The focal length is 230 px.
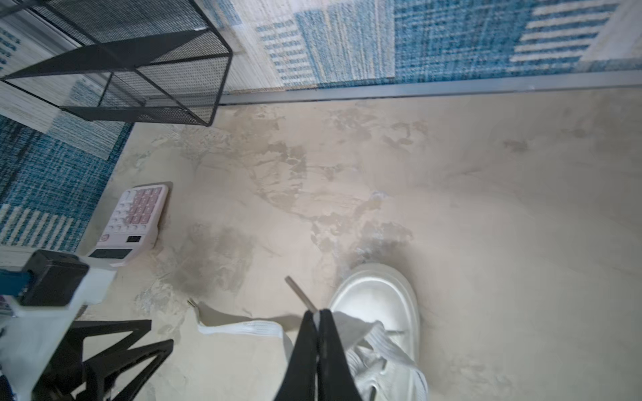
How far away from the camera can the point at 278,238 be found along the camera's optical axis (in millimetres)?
321

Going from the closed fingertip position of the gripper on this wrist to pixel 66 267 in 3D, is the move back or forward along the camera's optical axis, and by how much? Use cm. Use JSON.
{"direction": "forward", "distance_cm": 7.4}

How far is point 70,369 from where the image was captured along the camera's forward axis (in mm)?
179

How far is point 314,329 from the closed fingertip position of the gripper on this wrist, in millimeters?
14

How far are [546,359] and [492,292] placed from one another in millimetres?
59

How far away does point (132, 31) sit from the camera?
387mm

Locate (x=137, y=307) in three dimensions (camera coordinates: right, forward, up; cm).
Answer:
(-29.3, 36.8, -16.7)

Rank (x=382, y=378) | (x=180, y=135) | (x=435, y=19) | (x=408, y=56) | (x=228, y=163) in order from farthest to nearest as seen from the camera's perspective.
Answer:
1. (x=180, y=135)
2. (x=228, y=163)
3. (x=408, y=56)
4. (x=435, y=19)
5. (x=382, y=378)

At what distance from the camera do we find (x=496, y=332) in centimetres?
21.4

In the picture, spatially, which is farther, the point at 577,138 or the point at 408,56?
the point at 408,56

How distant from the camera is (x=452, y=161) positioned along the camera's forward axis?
0.275 meters

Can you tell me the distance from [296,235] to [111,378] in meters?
0.211

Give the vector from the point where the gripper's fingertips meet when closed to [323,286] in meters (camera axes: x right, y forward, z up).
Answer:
(0.009, 0.186, -0.052)

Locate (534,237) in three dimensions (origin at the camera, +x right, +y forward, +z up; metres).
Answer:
(0.218, 0.227, -0.038)

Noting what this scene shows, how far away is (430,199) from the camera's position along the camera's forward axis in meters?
0.270

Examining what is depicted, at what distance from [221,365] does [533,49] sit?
53.5 centimetres

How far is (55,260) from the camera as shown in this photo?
16.6cm

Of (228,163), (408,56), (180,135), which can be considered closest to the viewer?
(408,56)

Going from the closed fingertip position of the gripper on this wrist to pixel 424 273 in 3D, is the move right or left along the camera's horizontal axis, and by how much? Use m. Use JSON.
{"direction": "right", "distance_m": 0.119}

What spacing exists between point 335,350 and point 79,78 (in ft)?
2.440

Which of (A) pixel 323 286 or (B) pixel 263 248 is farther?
(B) pixel 263 248

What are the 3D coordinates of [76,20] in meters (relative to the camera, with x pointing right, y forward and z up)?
(-0.416, 0.389, 0.286)

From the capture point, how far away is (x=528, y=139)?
0.837 ft

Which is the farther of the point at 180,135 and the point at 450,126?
the point at 180,135

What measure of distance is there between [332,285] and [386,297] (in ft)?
0.274

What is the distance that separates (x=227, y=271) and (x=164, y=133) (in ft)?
1.137

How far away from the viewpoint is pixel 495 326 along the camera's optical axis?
216 mm
